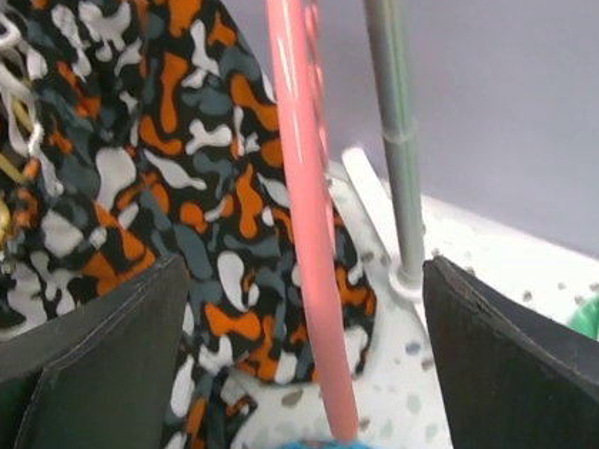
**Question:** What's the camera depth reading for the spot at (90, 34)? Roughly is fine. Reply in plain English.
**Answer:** Looks like 0.32 m.

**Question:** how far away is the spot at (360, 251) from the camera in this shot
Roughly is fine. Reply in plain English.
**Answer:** Close to 0.64 m.

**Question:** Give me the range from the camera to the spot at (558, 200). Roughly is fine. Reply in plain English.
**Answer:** 0.56 m, roughly.

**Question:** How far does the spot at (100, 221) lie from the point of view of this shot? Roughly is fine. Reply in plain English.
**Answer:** 0.30 m, roughly.

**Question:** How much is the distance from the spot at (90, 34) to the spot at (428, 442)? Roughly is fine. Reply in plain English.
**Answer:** Close to 0.44 m.

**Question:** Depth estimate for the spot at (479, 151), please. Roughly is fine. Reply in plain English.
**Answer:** 0.57 m, roughly.

